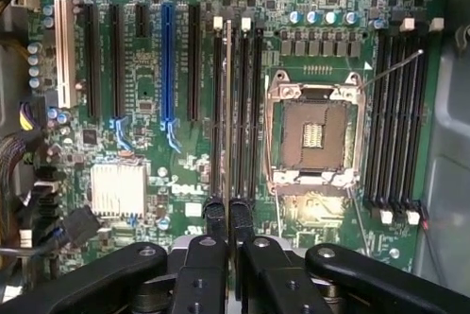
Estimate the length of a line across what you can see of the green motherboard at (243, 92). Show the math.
True span ≈ 27.3 cm
Edge pixels: (34, 92), (374, 92)
Span in pixels = 374 − 34 = 340 px
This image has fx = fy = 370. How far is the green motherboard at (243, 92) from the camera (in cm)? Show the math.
Distance from the camera = focal length × true span ÷ span in pixels = 370 × 27.3 ÷ 340 = 29.7 cm
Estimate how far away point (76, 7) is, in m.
0.284
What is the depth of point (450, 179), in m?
0.265
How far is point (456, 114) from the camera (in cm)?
26.3
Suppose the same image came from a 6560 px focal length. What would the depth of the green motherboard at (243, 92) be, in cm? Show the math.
Distance from the camera = focal length × true span ÷ span in pixels = 6560 × 27.3 ÷ 340 = 526.7 cm
